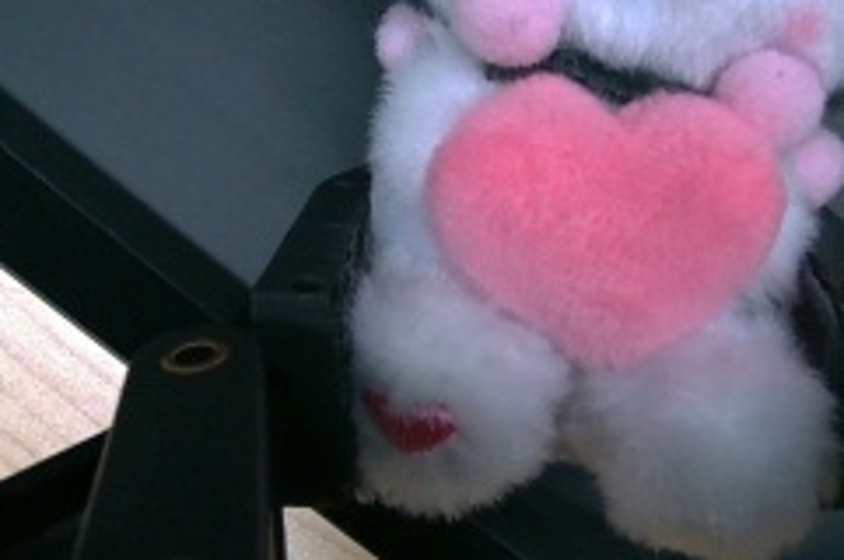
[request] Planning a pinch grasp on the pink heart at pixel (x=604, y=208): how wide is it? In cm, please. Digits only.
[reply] 2.8
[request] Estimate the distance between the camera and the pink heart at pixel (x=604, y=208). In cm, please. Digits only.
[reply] 6.2
